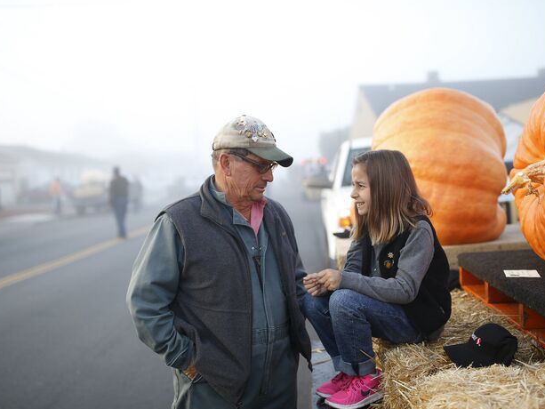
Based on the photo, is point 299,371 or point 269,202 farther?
point 299,371

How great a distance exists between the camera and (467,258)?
344cm

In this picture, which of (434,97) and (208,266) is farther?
(434,97)

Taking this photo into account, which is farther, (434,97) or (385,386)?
(434,97)

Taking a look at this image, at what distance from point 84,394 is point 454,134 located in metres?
4.14

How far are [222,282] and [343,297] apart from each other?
0.75 metres

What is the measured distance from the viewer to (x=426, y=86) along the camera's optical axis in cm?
4163

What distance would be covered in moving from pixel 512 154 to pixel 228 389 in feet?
32.1

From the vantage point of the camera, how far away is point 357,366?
8.32 feet

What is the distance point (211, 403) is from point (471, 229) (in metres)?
2.92

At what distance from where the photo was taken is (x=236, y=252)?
2.15 metres

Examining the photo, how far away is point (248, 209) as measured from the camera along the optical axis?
7.72 feet

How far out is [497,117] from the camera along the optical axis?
4.85 m

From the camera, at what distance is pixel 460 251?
3926mm

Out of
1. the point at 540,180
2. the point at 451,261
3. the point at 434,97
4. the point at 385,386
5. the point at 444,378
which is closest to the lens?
the point at 444,378

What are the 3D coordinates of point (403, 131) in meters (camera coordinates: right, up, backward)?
(1.30, 0.73, -4.60)

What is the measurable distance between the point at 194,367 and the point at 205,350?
0.10m

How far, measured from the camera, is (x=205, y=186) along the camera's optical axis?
227 centimetres

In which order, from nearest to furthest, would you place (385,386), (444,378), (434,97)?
(444,378) → (385,386) → (434,97)

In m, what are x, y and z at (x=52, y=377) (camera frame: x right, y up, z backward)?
(-2.19, -1.72, -4.57)

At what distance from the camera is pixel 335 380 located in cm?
268

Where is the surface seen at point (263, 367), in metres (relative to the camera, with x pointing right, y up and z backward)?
(-0.04, -0.78, -2.19)

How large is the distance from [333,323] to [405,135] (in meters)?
2.57
